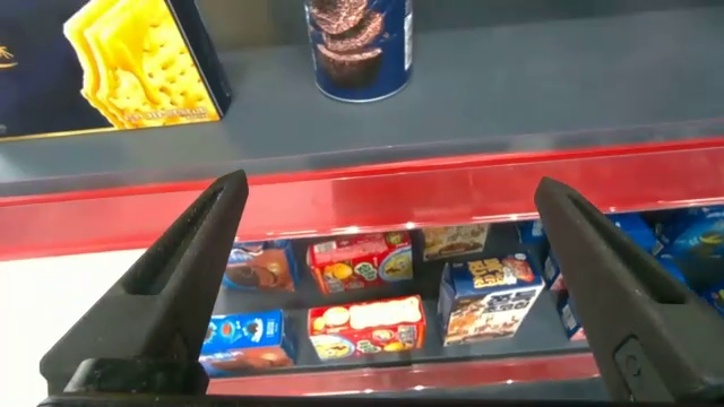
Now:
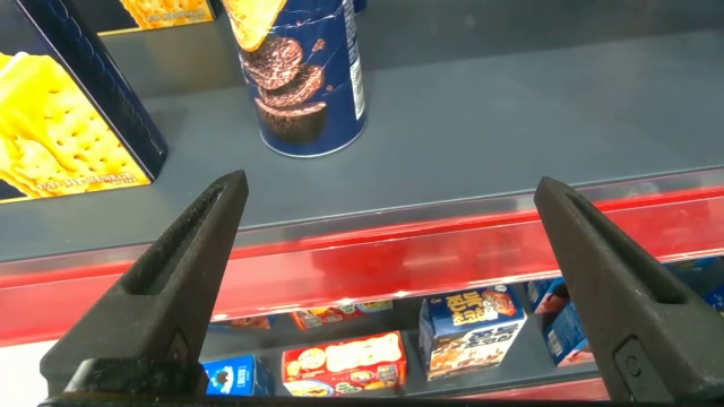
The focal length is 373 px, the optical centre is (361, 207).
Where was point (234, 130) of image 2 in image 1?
[291, 79]
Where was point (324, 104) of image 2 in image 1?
[380, 50]
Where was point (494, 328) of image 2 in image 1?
[513, 292]
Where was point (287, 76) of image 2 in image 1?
[352, 21]
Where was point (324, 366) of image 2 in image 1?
[347, 323]
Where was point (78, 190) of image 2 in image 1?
[157, 123]
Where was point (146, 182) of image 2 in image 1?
[216, 118]
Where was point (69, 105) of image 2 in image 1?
[165, 39]
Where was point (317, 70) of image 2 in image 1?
[378, 17]
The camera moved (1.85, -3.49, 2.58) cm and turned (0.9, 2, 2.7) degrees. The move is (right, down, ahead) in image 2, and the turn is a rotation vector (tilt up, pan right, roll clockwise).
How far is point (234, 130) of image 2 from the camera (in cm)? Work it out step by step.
Same point in image 1: (291, 79)
Lens distortion: small
Corrected for the turn = (291, 79) rotated by (-0.9, -2, -2.7) degrees = (272, 88)
Parallax in y = 88 - 130 = -42 px
Pixels from centre = 88 - 207 = -119 px
Depth = (focal length * move down - pixels from centre * move ahead) / parallax = (373 * (-3.49) - (-119) * 2.58) / (-42) = (-1301.77 - (-307.02)) / (-42) = -994.75 / (-42) = 23.7 cm
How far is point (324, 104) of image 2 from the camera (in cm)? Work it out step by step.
Same point in image 1: (380, 50)
Lens distortion: small
Corrected for the turn = (380, 50) rotated by (-0.9, -2, -2.7) degrees = (360, 57)
Parallax in y = 57 - 104 = -47 px
Pixels from centre = 57 - 207 = -150 px
Depth = (focal length * move down - pixels from centre * move ahead) / parallax = (373 * (-3.49) - (-150) * 2.58) / (-47) = (-1301.77 - (-387)) / (-47) = -914.77 / (-47) = 19.5 cm
